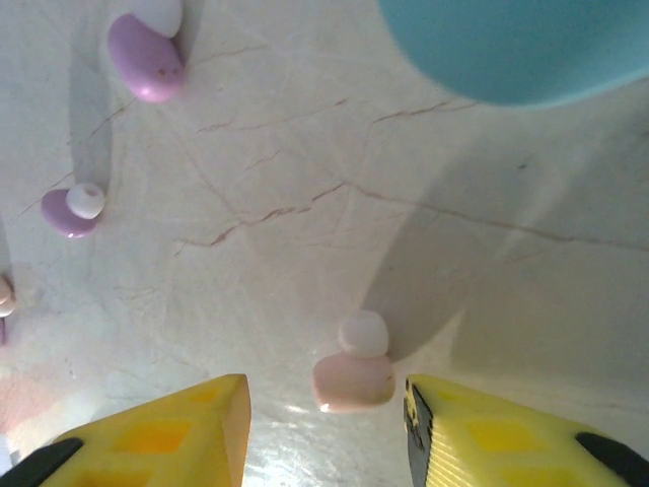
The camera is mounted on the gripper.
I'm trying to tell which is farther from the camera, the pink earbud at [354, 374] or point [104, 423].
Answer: pink earbud at [354, 374]
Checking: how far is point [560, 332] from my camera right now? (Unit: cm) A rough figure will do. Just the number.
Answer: 8
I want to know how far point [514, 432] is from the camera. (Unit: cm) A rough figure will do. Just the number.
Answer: 7
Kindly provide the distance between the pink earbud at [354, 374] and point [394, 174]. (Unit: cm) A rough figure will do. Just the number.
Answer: 5
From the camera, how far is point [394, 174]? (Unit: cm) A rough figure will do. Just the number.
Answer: 8
